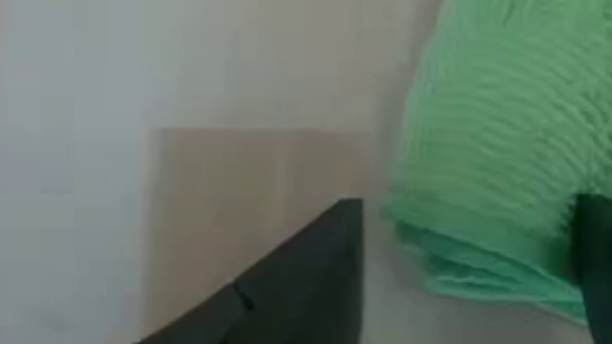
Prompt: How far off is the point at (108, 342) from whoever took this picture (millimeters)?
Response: 119 mm.

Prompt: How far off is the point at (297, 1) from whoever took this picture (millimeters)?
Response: 124 mm.

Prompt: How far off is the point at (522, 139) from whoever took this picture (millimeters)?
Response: 108 mm.

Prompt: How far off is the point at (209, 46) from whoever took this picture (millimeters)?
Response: 124 mm.

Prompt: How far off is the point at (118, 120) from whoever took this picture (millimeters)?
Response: 123 mm.

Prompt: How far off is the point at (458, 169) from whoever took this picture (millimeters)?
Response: 109 mm.

